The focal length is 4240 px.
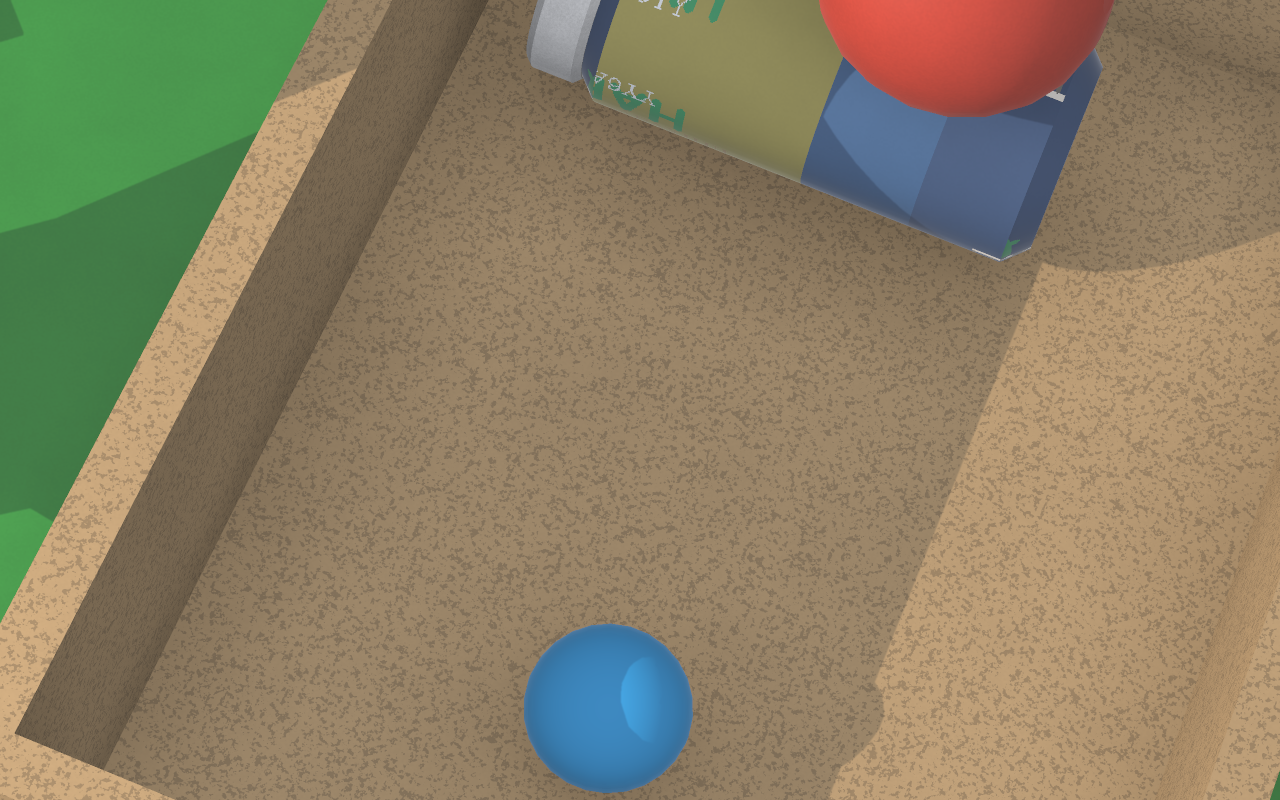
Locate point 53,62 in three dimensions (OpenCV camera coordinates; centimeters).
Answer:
(-15.1, -8.7, 109.2)

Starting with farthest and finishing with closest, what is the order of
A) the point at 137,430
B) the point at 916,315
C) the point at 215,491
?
the point at 916,315, the point at 215,491, the point at 137,430

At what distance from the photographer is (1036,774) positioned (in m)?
1.025

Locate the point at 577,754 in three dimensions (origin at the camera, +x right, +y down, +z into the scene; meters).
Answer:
(-0.014, 0.082, 0.982)

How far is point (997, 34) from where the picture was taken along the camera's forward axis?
0.985m

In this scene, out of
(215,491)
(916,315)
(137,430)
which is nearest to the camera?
(137,430)

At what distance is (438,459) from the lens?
1.046 meters

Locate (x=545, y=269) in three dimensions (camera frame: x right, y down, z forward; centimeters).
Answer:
(-2.4, -3.3, 107.6)

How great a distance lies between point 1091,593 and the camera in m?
1.051

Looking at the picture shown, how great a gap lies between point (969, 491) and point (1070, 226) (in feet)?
0.279

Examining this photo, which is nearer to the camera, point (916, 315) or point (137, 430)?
point (137, 430)

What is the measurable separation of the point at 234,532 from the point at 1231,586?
0.247 metres

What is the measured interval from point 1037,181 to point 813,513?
9.9 centimetres

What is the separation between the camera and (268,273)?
95.1cm

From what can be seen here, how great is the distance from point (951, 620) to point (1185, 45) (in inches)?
7.28

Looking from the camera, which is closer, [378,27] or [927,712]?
[378,27]

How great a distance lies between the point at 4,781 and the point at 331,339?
0.221m

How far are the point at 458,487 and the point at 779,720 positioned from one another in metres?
0.098

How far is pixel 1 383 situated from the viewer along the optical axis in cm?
104.5

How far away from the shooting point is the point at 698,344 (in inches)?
42.18

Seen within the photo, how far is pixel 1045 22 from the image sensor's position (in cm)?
98.7

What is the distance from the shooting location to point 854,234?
1093mm

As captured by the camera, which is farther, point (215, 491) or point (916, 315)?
point (916, 315)
